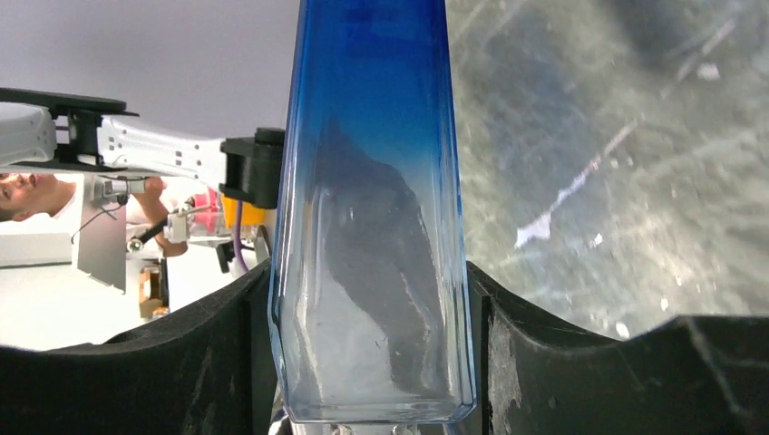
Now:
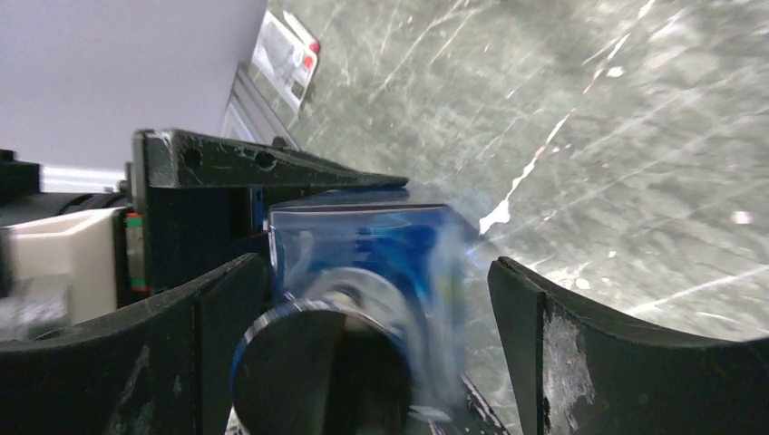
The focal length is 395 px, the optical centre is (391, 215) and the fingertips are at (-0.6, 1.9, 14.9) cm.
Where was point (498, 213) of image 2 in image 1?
[538, 227]
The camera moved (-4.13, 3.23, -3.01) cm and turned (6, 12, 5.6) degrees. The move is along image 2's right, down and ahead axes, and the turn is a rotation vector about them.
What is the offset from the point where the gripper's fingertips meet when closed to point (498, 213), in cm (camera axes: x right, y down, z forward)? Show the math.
Same point in image 1: (538, 227)
Lens distortion: small
With the camera's turn undone = (538, 227) rotated by (-6, -12, -5.6) degrees = (453, 257)
Shift in x = 453 - 498 = -45 px
Pixels from centre = 453 - 391 = 62 px
Depth = (focal length * move right - pixels from centre * move ahead) / shift = (395 * (-4.13) - 62 * (-3.01)) / (-45) = (-1631.35 - (-186.62)) / (-45) = -1444.73 / (-45) = 32.1 cm
Right of the camera = (x - centre x) * depth / focal length = (498 - 391) * 32.1 / 395 = 8.7 cm
Down from the camera = (y - centre y) * depth / focal length = (213 - 215) * 32.1 / 395 = -0.2 cm
Offset = (right, down, depth) - fingertips = (8.7, -0.2, 32.1) - (-0.6, 1.9, 14.9) = (9.3, -2.1, 17.2) cm
Is that point where the fingertips would close? no
